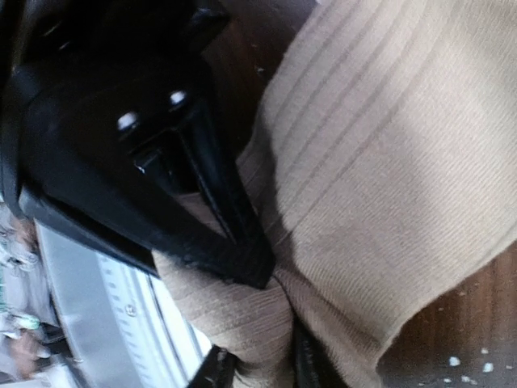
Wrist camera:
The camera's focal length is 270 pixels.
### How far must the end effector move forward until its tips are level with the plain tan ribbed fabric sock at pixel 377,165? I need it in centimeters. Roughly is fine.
1 centimeter

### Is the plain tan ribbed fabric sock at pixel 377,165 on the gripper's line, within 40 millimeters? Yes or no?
no

